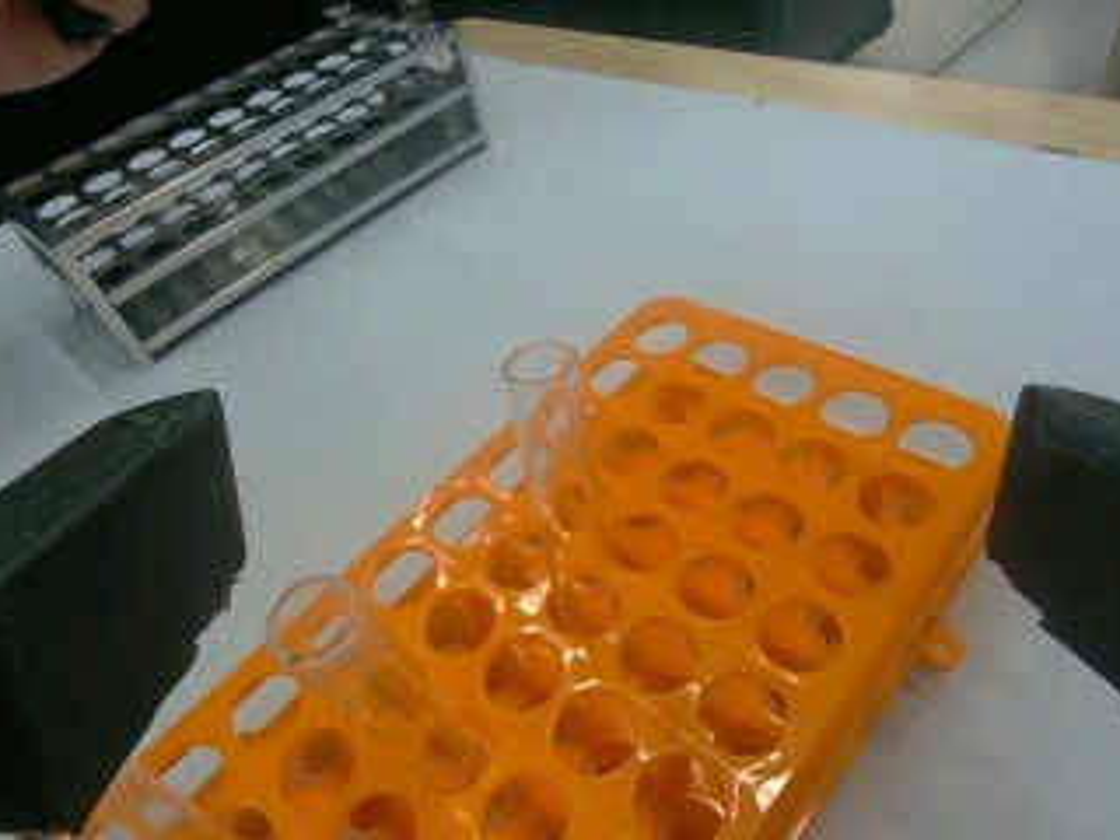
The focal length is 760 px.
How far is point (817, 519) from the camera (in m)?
0.19
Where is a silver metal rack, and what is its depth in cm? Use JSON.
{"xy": [176, 211], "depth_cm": 36.9}
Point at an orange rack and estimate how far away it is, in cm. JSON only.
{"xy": [799, 470], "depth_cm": 20.6}
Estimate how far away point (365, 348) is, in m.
0.35
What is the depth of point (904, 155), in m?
0.38
